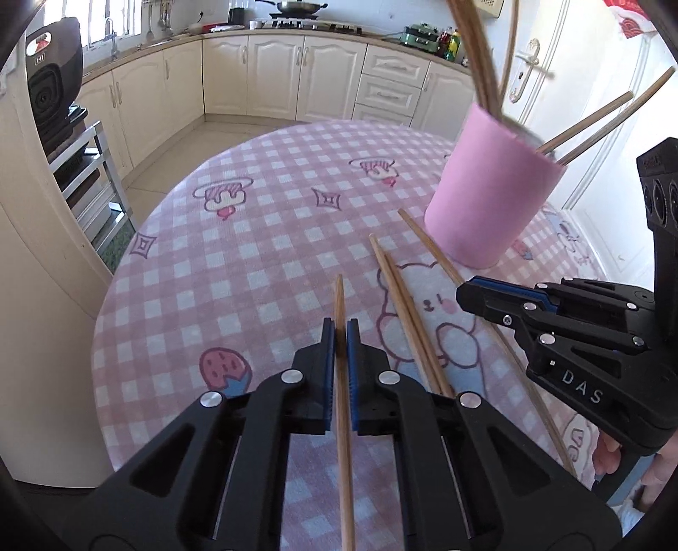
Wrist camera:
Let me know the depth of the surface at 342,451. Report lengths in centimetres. The camera is 9.9cm from the surface at 342,451.
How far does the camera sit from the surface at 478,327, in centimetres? That's 15.9cm.
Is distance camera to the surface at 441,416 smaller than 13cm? Yes.
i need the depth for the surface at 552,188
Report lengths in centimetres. That's 12.9cm.
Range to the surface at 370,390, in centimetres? Approximately 7.5cm.
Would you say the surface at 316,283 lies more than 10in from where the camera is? No.
